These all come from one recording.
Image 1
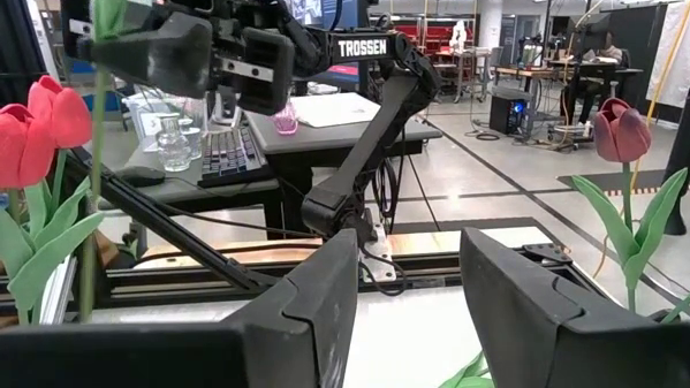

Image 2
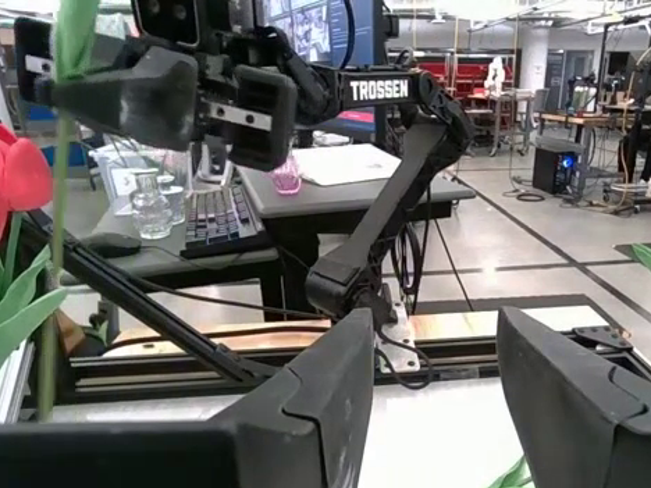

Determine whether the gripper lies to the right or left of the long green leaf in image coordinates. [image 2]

right

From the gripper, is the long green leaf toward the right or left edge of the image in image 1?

left

